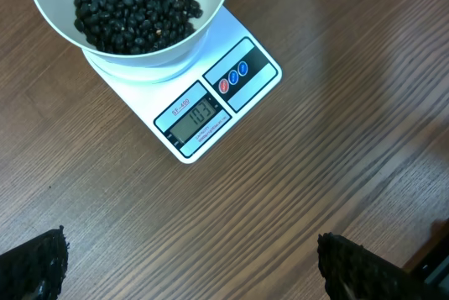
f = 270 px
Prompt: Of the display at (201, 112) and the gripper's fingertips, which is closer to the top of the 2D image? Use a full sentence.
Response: The display at (201, 112) is closer to the top edge than the gripper's fingertips.

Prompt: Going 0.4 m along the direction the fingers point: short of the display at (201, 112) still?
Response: Nope

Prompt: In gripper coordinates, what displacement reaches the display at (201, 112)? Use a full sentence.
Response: The hand-frame displacement from the fingertips to the display at (201, 112) is 0.2 cm right, 2.1 cm down and 21.1 cm forward.

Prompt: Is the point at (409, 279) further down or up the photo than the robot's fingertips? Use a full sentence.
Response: The point at (409, 279) is further down in the photo.

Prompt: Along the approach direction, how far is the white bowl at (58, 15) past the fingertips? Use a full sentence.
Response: To be level with the white bowl at (58, 15), the gripper must still advance 18.8 cm.

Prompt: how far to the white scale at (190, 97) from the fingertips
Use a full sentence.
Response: The white scale at (190, 97) lies roughly 21.7 cm from the fingertips.

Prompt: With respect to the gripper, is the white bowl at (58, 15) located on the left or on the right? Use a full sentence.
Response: With respect to the fingers, the white bowl at (58, 15) is located on the left.

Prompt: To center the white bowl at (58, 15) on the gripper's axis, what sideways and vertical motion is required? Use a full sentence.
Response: The alignment correction needed for the white bowl at (58, 15) in the gripper's frame is 12.2 cm left and 7.4 cm up.

